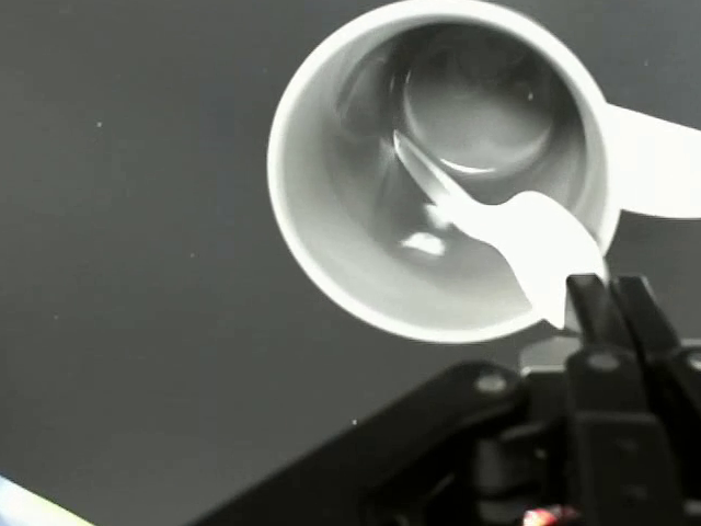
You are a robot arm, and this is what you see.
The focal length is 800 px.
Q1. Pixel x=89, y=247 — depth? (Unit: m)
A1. About 0.371 m.

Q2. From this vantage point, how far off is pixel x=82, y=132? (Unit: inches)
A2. The depth is 13.8 in.

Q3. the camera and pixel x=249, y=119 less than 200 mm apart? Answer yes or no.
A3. No

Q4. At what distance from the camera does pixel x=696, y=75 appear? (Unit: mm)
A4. Roughly 284 mm.

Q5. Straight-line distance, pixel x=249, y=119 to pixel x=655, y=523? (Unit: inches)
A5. Somewhere around 10.8 in.

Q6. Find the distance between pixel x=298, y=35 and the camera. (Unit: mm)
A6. That's 316 mm.

